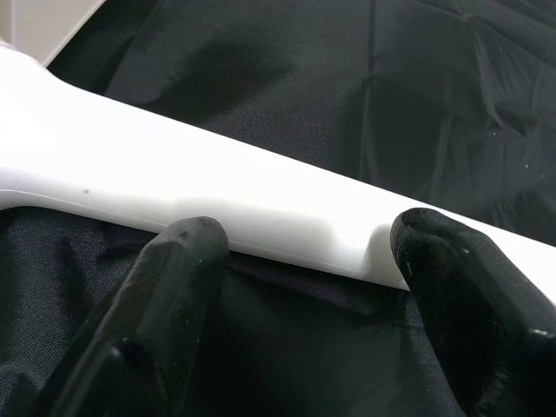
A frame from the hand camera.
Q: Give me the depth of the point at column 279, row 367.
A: Approximately 110 millimeters.
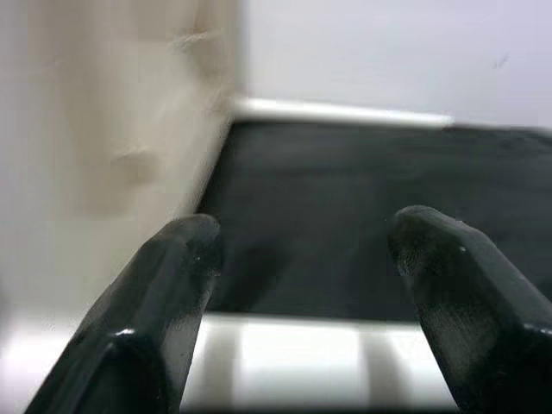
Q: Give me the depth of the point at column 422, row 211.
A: Approximately 91 millimeters.
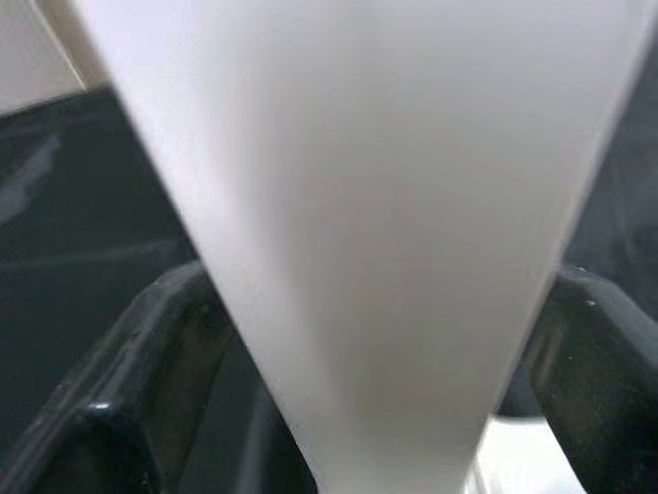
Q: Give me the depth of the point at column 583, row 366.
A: Approximately 68 millimeters.
